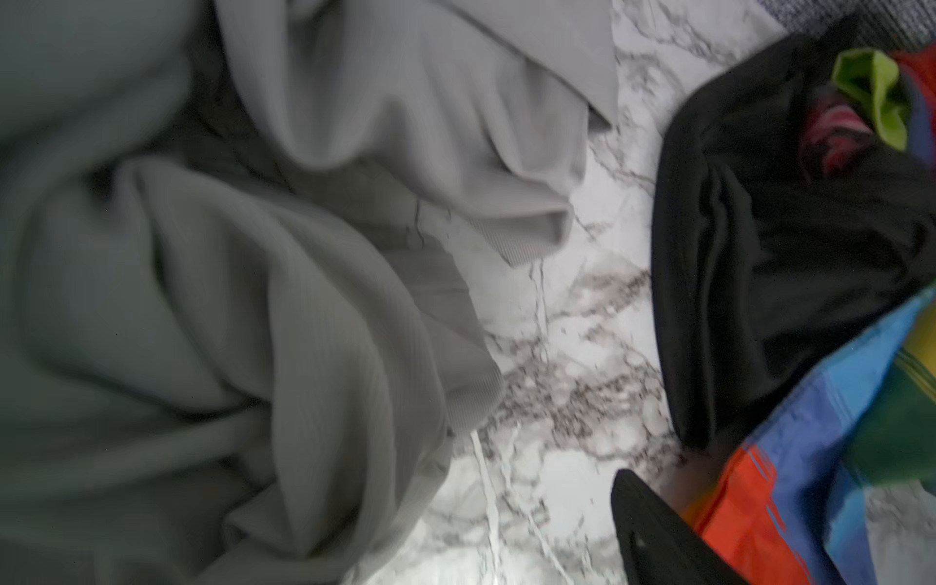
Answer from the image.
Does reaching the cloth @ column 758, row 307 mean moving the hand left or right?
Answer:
right
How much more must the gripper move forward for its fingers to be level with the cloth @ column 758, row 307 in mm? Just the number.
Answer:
86
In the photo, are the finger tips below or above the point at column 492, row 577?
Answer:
above
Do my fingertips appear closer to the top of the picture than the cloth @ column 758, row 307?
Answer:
no
